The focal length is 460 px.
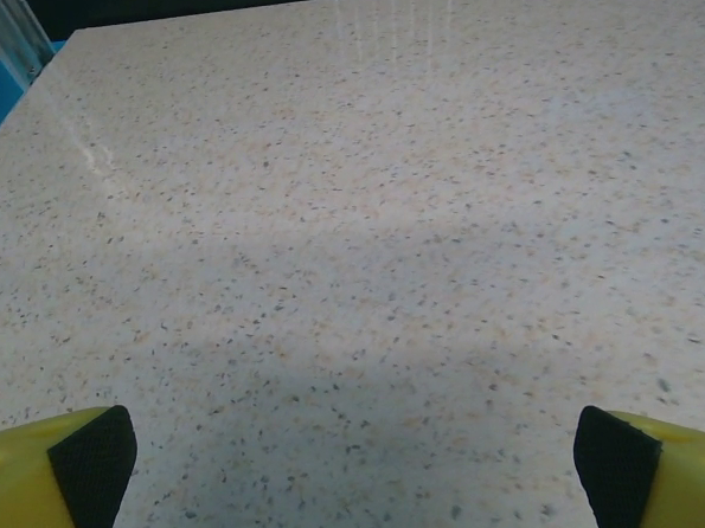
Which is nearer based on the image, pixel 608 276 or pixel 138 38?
pixel 608 276

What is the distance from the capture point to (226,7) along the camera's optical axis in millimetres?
455

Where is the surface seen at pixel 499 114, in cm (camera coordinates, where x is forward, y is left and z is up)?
(29.7, -9.4, 9.6)

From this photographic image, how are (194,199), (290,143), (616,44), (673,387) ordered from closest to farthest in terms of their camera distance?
(673,387)
(194,199)
(290,143)
(616,44)

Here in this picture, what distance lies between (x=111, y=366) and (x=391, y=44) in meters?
0.309

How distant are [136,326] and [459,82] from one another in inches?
10.24

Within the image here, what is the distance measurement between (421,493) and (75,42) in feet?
1.642

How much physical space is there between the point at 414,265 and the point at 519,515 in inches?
4.47

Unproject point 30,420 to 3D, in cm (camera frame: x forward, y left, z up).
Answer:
(19.5, 13.9, -6.8)

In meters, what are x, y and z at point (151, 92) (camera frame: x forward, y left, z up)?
(0.362, 0.160, 0.136)

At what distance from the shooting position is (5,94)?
42.2cm

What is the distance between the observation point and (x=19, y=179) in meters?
0.307

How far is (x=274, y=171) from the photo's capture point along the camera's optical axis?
284 millimetres

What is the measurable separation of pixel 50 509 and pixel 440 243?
19.3 cm

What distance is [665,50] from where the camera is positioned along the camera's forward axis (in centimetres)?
32.4

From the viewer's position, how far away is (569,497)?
15.7 cm

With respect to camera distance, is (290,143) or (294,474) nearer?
(294,474)

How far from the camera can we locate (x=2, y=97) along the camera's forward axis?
1.370ft

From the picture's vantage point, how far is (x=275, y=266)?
236mm

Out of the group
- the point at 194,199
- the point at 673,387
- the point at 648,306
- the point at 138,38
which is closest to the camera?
the point at 673,387

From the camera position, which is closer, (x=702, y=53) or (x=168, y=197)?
(x=168, y=197)

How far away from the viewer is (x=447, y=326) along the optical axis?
0.204m

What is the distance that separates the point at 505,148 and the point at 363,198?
91 mm
